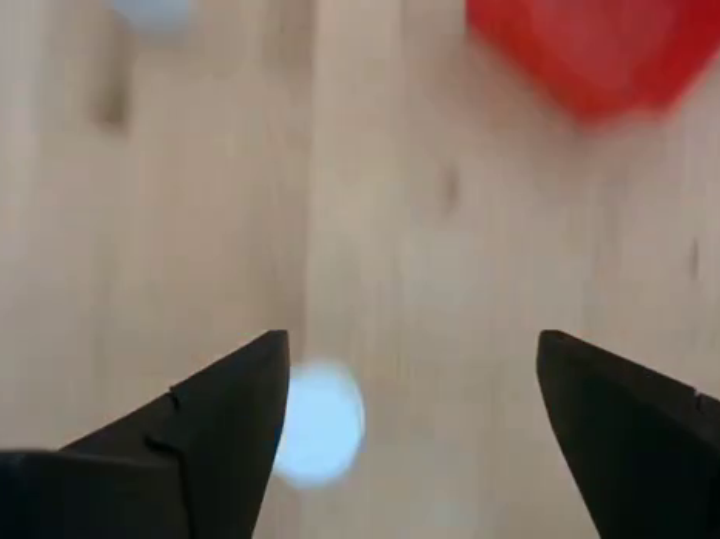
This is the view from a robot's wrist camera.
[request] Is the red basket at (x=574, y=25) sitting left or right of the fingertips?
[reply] Right.
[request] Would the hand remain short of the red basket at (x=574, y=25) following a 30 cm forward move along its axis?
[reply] No.
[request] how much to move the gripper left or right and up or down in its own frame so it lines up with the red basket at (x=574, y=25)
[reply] Right 8.8 cm, up 8.0 cm.
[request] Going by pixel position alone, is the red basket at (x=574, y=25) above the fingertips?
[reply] Yes.
